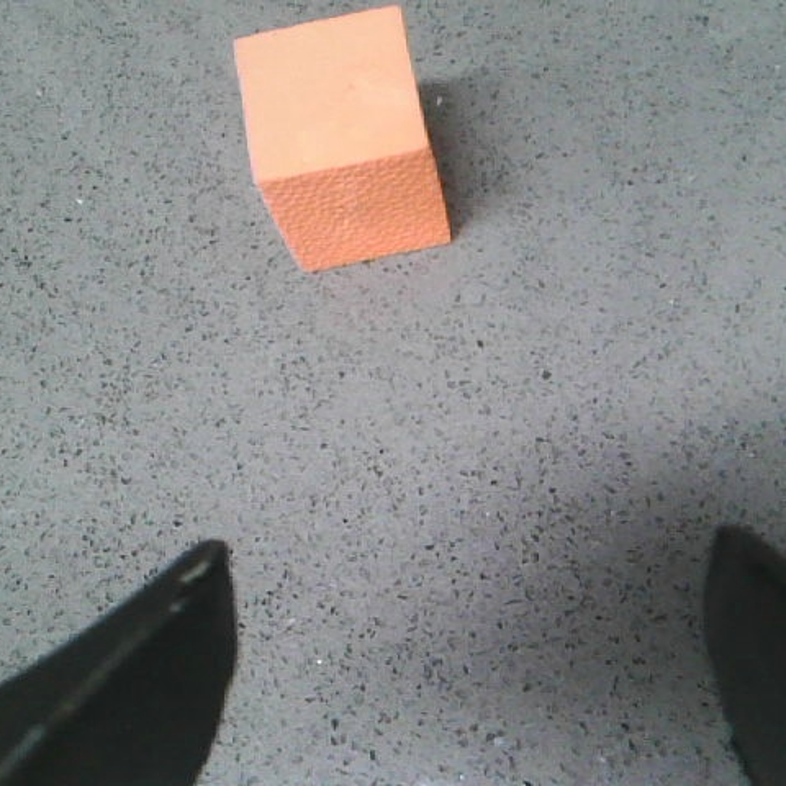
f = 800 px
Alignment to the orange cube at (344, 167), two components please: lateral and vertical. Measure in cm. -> 4.4 cm left and 4.2 cm up to line up with the orange cube at (344, 167).
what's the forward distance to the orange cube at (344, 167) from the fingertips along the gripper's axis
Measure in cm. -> That'd be 17.0 cm.
